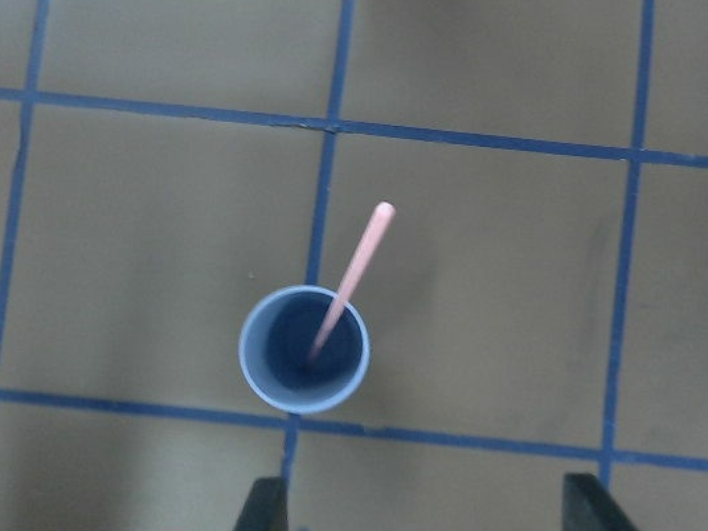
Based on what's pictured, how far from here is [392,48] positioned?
49.0 cm

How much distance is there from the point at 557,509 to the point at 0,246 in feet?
1.571

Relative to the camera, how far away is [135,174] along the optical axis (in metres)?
0.492

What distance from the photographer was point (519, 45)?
48.6cm

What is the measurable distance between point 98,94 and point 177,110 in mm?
64

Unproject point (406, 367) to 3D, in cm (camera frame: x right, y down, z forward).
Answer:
(4.1, 7.9, 47.4)

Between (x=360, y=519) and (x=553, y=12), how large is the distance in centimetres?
42.4

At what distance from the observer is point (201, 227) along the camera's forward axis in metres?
0.487

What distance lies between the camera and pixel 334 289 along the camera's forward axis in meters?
0.480

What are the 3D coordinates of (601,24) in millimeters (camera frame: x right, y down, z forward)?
(196, -191, 484)

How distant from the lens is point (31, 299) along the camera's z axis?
0.490 metres

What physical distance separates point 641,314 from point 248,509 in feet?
1.364

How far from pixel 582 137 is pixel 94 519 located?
482 millimetres

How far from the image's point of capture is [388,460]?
0.470m

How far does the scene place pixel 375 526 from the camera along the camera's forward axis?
468mm

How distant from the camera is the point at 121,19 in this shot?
50.0 cm

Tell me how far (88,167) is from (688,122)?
0.474 meters

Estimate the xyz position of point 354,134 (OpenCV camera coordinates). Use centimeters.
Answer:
(0.0, -10.3, 48.7)
